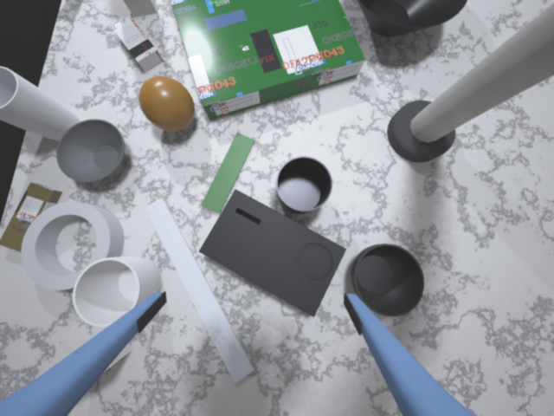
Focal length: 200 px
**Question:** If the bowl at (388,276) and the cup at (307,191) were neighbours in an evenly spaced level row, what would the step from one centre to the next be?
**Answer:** Roughly 151 mm

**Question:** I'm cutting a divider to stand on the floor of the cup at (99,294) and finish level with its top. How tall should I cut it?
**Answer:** Roughly 52 mm

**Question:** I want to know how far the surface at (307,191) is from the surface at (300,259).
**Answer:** Roughly 95 mm

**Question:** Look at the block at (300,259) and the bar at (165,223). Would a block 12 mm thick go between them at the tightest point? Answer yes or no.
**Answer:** Yes

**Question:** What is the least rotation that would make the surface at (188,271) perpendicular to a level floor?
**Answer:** Roughly 90°

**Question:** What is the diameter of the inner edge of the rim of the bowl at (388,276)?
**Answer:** Roughly 78 mm

